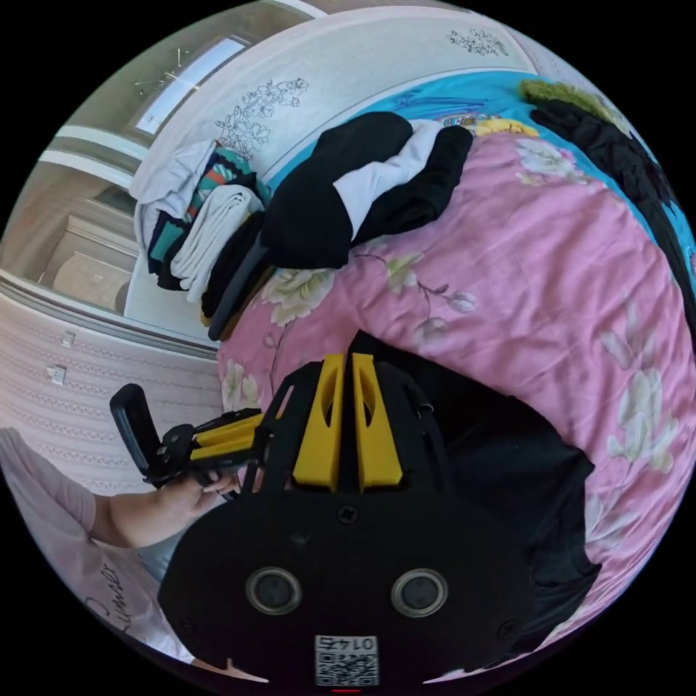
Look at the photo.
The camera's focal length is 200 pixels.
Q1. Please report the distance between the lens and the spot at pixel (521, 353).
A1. 4.8 inches

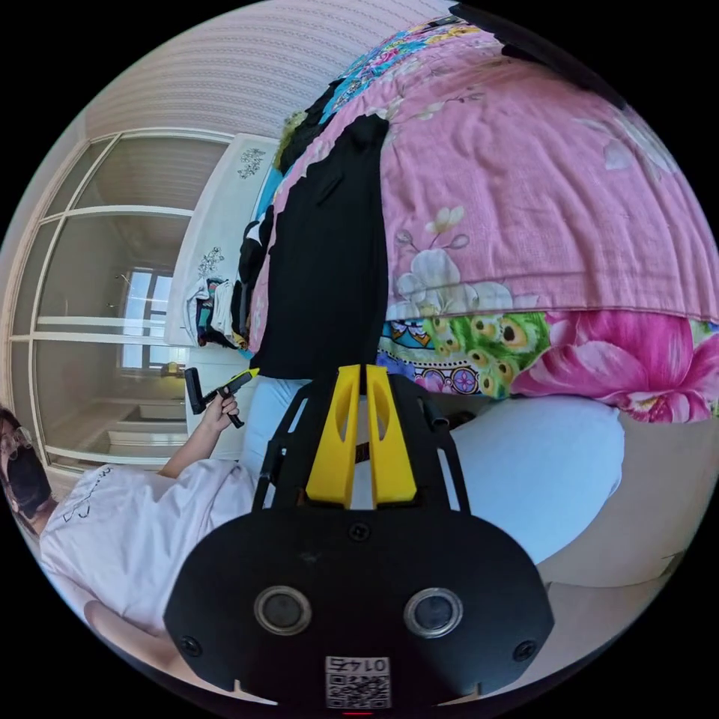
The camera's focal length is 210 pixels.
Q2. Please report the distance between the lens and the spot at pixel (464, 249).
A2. 6.0 inches

